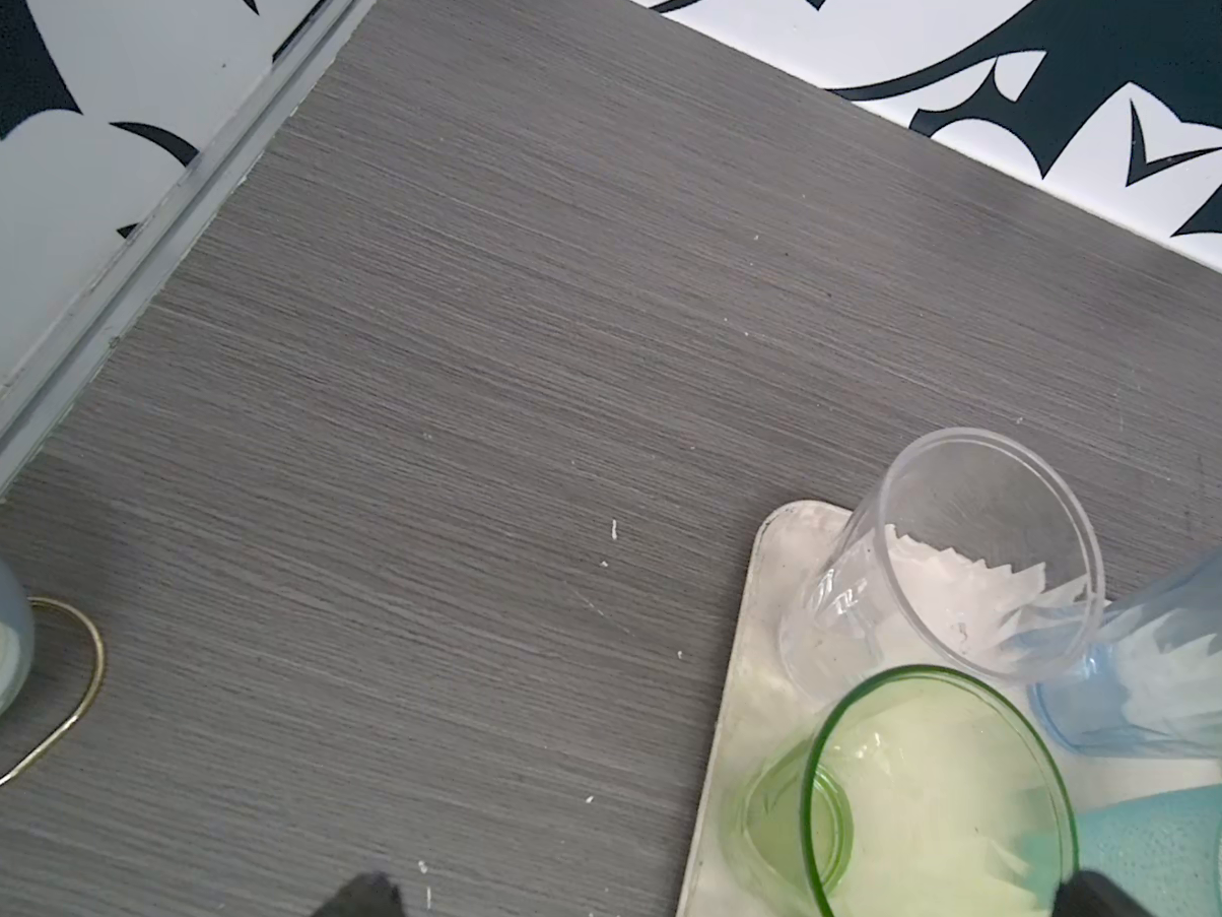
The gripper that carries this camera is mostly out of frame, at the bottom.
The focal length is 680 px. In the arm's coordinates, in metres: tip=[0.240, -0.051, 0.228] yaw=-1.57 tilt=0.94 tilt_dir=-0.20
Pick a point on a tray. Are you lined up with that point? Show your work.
Tray: at (741, 703)
Where the gripper would land if lowered straight down: (581, 890)
Offset right in the picture ≈ 0.068 m
Offset up in the picture ≈ 0.074 m
Picture right, in the arm's axes = (cos(yaw), sin(yaw)) = (cos(-1.57), sin(-1.57)) = (0.001, -1.000)
Picture up, in the arm's axes = (-sin(yaw), cos(yaw)) = (1.000, 0.001)
Move = offset right × picture right + offset up × picture up = 0.068 × (0.001, -1.000) + 0.074 × (1.000, 0.001) = (0.074, -0.068) m
Target = tip + move = (0.240, -0.051) + (0.074, -0.068) = (0.314, -0.119) m
Distance to move = √(0.074² + (-0.068)²) = 0.100 m
Lined up (within 0.02 m)? 0.100 ≥ 0.02, so no
